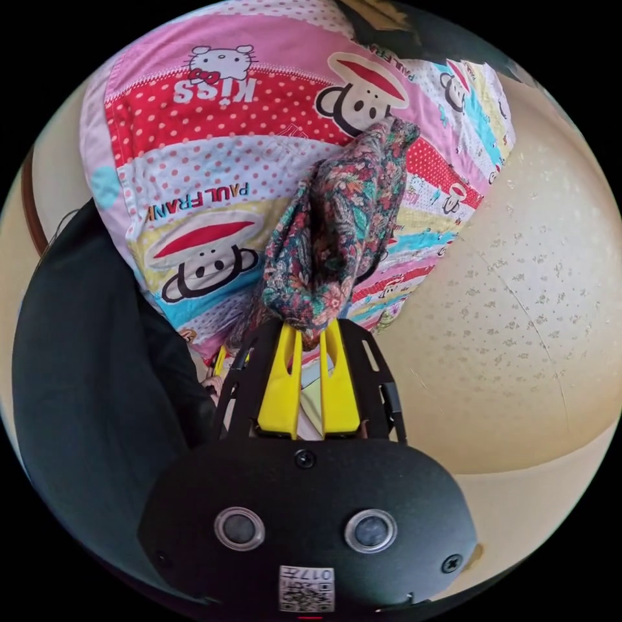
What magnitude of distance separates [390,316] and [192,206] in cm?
133.8

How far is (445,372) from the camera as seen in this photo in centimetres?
123.7

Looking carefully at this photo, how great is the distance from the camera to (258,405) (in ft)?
0.219

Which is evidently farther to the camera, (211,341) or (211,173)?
(211,341)

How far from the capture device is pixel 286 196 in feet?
0.839

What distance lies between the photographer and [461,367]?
1.098 metres

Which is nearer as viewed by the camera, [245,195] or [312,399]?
[245,195]

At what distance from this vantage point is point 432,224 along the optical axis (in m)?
0.599

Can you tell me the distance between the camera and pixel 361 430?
6.1cm

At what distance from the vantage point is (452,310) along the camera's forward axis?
1057mm

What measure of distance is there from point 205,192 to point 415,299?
1.445 m

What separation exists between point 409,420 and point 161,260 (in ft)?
7.891

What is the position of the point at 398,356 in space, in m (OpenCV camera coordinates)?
(0.817, 0.369, 1.636)

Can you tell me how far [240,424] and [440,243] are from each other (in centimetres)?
113.4

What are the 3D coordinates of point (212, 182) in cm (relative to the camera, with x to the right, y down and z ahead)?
(-13.0, -17.4, 17.5)

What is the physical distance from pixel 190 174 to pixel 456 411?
79.88 inches

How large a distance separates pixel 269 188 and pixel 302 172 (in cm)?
6.0

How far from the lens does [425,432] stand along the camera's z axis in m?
1.583

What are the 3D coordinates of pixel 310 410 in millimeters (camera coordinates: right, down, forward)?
(-28, 1048, 1939)

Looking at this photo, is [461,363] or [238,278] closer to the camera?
[238,278]

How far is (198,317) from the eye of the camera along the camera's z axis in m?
0.335

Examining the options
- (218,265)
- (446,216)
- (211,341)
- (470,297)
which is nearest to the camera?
(218,265)

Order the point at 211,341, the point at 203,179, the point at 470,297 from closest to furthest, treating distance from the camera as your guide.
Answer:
the point at 203,179 → the point at 211,341 → the point at 470,297
